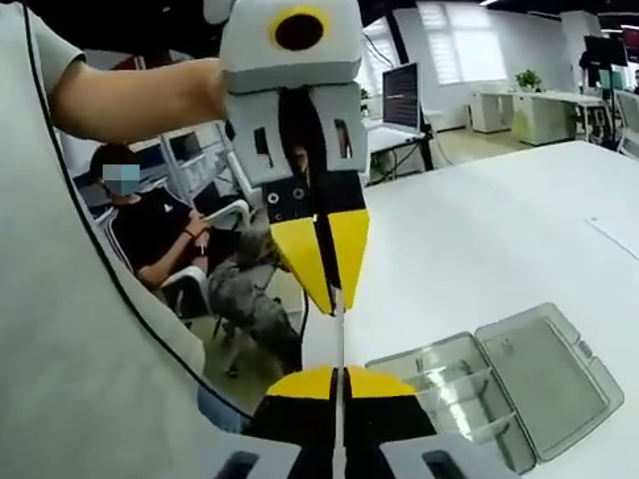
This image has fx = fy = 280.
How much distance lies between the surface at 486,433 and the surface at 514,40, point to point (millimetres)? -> Roughly 5951 mm
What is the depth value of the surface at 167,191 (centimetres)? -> Roughly 117.5 cm
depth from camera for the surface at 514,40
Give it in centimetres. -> Roughly 314.2 cm
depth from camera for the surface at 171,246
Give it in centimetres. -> Roughly 97.9 cm
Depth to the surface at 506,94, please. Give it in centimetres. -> Roughly 314.4 cm
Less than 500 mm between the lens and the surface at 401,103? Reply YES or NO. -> NO
